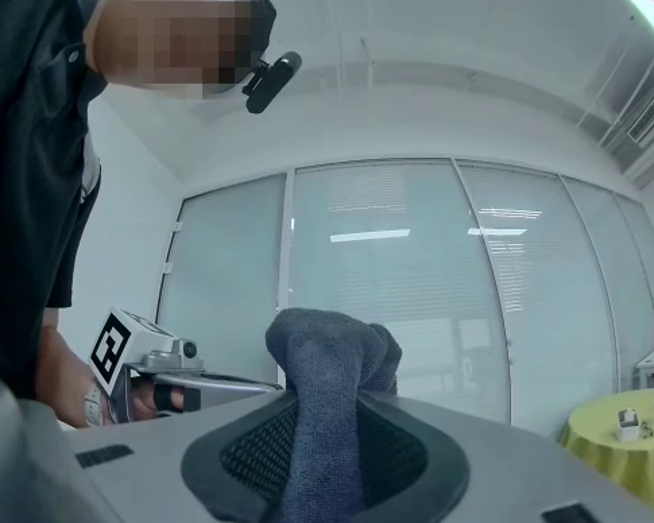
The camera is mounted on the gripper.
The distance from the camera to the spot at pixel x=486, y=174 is 115.2 centimetres.
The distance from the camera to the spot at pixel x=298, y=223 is 116.5 centimetres.
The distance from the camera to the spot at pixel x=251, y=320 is 96.8 centimetres.
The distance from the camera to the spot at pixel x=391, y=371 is 10.4 centimetres.
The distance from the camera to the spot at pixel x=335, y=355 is 9.3 centimetres.
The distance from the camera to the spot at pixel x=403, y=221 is 107.1 centimetres.
